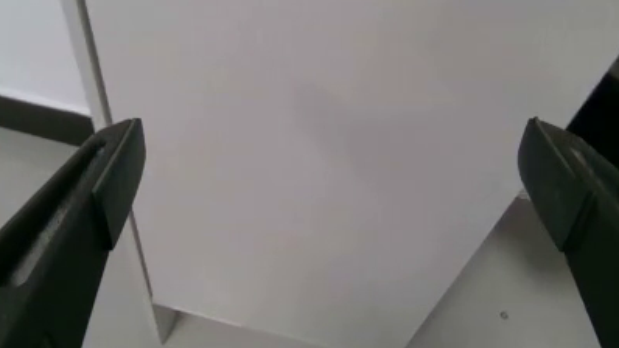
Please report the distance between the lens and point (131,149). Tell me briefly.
The distance from the camera to point (131,149) is 117 millimeters.
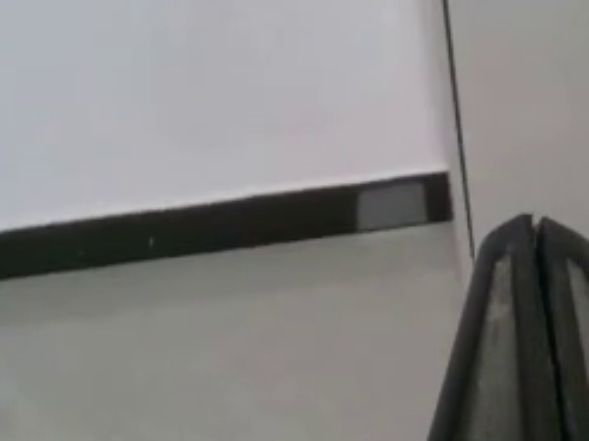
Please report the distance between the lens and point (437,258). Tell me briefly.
The distance from the camera to point (437,258) is 845 millimeters.
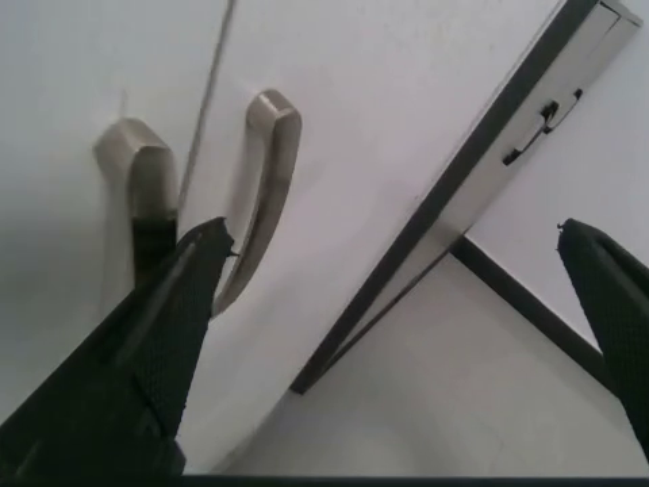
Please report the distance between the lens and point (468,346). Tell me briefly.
The distance from the camera to point (468,346) is 1074 millimeters.
